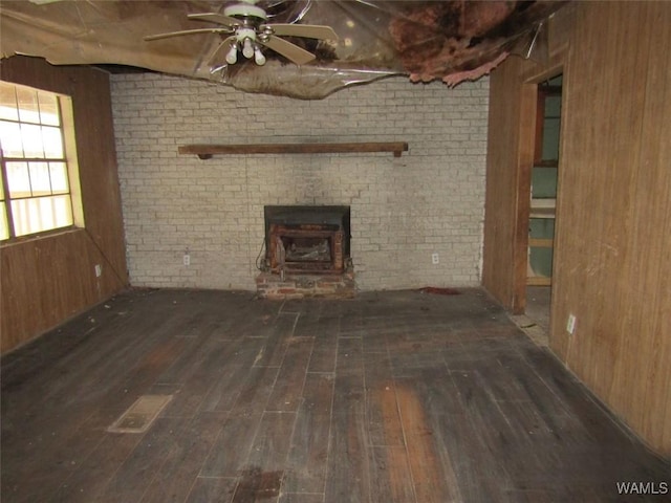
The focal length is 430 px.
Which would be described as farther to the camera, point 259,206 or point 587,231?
point 259,206

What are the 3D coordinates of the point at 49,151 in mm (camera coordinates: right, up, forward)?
(-2744, 962, 4098)

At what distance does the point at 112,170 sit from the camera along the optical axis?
500 cm

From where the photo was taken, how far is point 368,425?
243 cm

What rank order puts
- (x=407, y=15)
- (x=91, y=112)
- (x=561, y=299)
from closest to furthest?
(x=407, y=15)
(x=561, y=299)
(x=91, y=112)

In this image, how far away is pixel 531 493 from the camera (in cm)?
192

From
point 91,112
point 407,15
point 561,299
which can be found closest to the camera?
point 407,15

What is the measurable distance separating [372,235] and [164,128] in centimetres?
275

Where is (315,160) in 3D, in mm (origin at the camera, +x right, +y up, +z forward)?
(-237, 1052, 4949)

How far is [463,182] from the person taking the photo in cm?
494

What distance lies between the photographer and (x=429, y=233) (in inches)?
198

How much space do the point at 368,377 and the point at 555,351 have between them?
57.8 inches

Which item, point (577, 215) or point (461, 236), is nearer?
point (577, 215)

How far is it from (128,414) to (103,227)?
113 inches

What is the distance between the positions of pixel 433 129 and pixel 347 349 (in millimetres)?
2797

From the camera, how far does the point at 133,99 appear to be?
4969 mm

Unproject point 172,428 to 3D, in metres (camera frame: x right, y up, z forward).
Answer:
(-0.94, -1.01, 2.45)

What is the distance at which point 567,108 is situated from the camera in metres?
3.00

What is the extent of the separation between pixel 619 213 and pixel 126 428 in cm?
307

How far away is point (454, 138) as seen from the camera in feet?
16.0

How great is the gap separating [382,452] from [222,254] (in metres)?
3.50

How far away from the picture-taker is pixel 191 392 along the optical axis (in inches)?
111

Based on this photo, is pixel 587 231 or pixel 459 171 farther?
pixel 459 171
